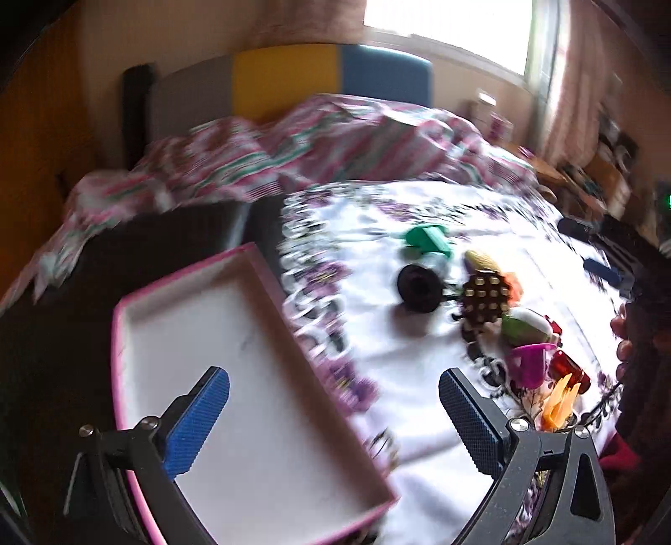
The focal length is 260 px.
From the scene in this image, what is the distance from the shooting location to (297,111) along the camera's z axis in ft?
2.04

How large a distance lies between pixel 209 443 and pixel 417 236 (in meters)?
0.35

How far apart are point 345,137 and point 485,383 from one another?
1.995 ft

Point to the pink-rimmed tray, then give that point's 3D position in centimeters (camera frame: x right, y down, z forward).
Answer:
(126, 302), at (-25.0, 1.1, 23.8)

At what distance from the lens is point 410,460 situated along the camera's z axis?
171mm

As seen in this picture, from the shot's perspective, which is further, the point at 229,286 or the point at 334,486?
the point at 229,286

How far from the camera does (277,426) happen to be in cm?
19.0

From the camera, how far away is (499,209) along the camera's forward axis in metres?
0.45

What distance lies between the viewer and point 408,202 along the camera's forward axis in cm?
43.2

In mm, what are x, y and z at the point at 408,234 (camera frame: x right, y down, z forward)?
(105, -83, 343)

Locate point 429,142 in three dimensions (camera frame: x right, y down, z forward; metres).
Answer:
(0.230, -0.360, 0.510)

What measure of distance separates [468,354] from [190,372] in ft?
0.94

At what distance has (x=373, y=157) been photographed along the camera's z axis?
1.847 feet

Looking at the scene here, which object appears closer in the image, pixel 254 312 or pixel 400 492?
pixel 400 492

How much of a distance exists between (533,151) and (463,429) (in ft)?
5.98

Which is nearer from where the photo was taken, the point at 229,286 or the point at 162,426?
the point at 162,426

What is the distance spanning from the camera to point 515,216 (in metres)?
0.45

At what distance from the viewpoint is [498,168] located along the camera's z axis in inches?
19.99
